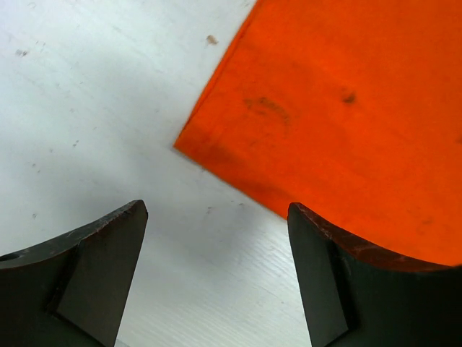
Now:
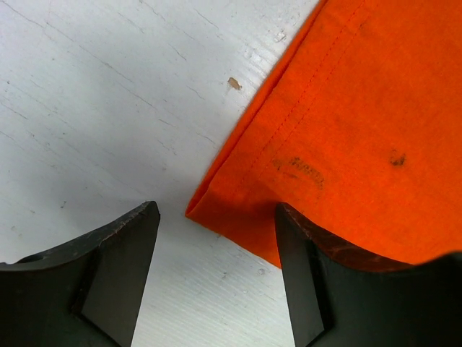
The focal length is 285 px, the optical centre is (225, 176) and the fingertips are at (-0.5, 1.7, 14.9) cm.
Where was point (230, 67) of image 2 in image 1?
[209, 27]
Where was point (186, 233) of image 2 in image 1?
[175, 168]
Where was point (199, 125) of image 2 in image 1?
[185, 74]
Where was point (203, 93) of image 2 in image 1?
[188, 48]
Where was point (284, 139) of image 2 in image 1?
[252, 81]
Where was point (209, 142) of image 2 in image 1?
[193, 87]
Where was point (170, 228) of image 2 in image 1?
[161, 163]
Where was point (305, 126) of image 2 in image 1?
[268, 69]
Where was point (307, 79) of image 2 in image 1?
[267, 32]
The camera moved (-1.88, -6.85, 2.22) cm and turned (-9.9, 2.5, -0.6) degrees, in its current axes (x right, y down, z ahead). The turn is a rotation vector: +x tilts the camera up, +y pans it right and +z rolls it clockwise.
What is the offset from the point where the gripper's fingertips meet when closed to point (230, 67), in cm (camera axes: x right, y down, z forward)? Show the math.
Match in image 1: (209, 27)
Lens distortion: small
With the camera's turn undone = (209, 27) rotated by (9.9, -2.5, 0.6) degrees = (196, -44)
Shift in y = -44 − 67 = -111 px
Pixels from centre = -44 − 176 = -220 px
Depth = (focal length × move down − pixels from centre × move ahead) / shift = (285 × (-6.85) − (-220) × 2.22) / (-111) = (-1952.25 − (-488.4)) / (-111) = -1463.85 / (-111) = 13.2 cm
Right of the camera = (x − centre x) × depth / focal length = (230 − 225) × 13.2 / 285 = 0.2 cm
Down from the camera = (y − centre y) × depth / focal length = (67 − 176) × 13.2 / 285 = -5.0 cm
From the fingertips = (right, down, depth) − fingertips = (0.2, -5.0, 13.2) − (-0.5, 1.7, 14.9) = (0.7, -6.7, -1.7) cm
Between the fingers? no
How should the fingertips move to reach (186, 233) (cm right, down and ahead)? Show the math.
Match in image 1: (175, 168)
Lens distortion: small
With the camera's turn undone = (175, 168) rotated by (9.9, -2.5, 0.6) degrees = (161, 117)
Shift in y = 117 − 233 = -116 px
Pixels from centre = 117 − 176 = -59 px
Depth = (focal length × move down − pixels from centre × move ahead) / shift = (285 × (-6.85) − (-59) × 2.22) / (-116) = (-1952.25 − (-130.98)) / (-116) = -1821.27 / (-116) = 15.7 cm
Right of the camera = (x − centre x) × depth / focal length = (186 − 225) × 15.7 / 285 = -2.1 cm
Down from the camera = (y − centre y) × depth / focal length = (233 − 176) × 15.7 / 285 = 3.1 cm
From the fingertips = (right, down, depth) − fingertips = (-2.1, 3.1, 15.7) − (-0.5, 1.7, 14.9) = (-1.6, 1.4, 0.8) cm
Between the fingers? maybe
